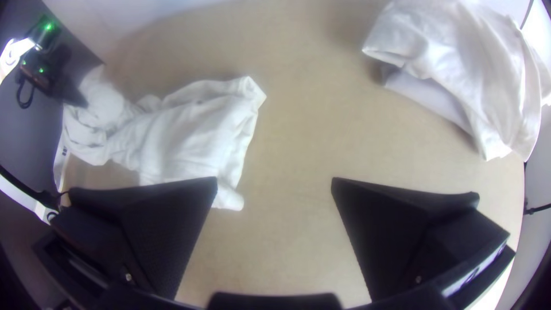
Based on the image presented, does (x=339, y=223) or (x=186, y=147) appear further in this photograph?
(x=186, y=147)

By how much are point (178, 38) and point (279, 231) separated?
47.9 centimetres

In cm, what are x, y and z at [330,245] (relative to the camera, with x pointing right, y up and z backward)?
(5.9, -12.3, -18.1)

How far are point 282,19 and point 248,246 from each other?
1.242ft

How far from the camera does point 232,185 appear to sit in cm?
22.5

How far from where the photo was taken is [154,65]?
39.6cm

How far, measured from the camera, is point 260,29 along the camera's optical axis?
338 millimetres

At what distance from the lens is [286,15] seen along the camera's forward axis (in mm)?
338

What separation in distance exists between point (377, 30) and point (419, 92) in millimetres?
95

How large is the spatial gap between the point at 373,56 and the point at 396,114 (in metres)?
0.080

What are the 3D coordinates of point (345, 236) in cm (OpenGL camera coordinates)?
(7.4, -11.3, -18.1)

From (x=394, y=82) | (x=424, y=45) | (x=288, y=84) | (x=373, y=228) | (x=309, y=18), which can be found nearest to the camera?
(x=373, y=228)

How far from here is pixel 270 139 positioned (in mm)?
246

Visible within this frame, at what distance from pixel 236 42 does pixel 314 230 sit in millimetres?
331

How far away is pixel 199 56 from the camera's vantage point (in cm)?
35.2

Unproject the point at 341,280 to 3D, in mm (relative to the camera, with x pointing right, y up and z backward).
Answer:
(71, -163, -161)

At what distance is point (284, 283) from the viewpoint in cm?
17.4

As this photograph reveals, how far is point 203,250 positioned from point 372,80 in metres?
0.321

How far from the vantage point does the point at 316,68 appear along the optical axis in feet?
0.888

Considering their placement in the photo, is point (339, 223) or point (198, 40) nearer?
point (339, 223)

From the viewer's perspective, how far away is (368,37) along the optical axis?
0.219 m

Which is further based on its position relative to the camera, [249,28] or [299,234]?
[249,28]

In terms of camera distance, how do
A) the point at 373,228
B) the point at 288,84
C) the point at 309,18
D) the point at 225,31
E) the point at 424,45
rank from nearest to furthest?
the point at 373,228 → the point at 424,45 → the point at 288,84 → the point at 309,18 → the point at 225,31
